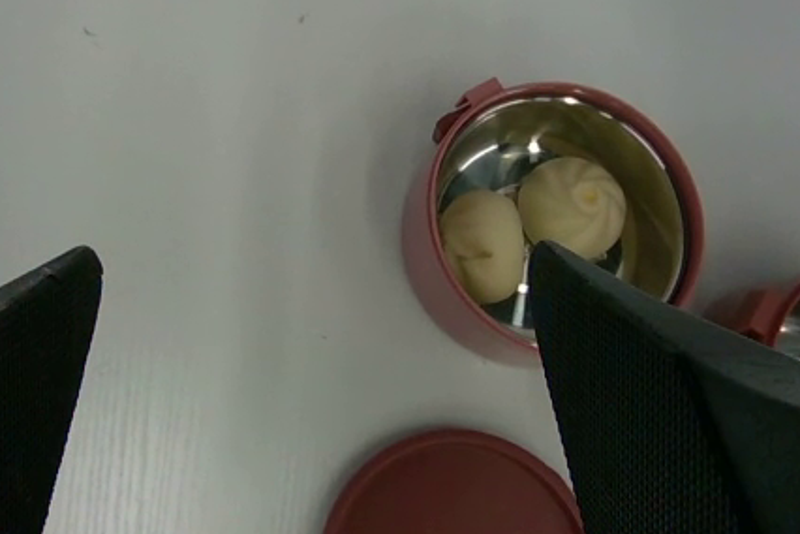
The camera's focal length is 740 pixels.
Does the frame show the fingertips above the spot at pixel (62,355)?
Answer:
yes
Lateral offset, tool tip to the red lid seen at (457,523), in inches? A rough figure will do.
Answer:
right 3
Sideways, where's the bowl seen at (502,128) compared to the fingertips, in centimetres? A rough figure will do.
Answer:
right 10
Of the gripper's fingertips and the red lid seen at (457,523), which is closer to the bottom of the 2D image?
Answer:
the red lid seen at (457,523)
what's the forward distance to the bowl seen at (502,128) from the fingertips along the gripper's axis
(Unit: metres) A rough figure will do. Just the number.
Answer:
0.19
